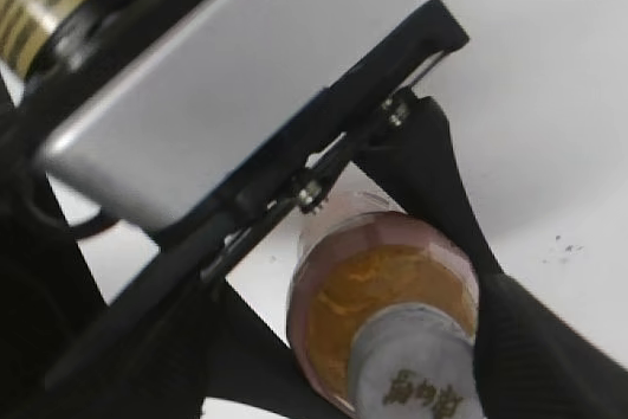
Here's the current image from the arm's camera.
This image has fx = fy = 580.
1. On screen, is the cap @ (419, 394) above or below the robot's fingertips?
Below.
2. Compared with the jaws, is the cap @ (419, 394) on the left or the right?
Right.
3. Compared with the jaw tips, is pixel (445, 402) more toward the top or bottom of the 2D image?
Bottom.
